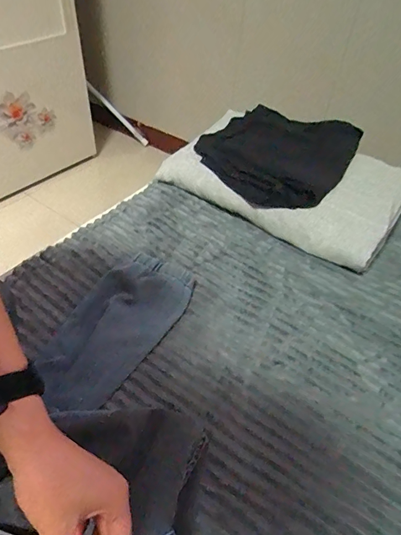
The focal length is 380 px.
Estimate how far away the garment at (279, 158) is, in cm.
81.4
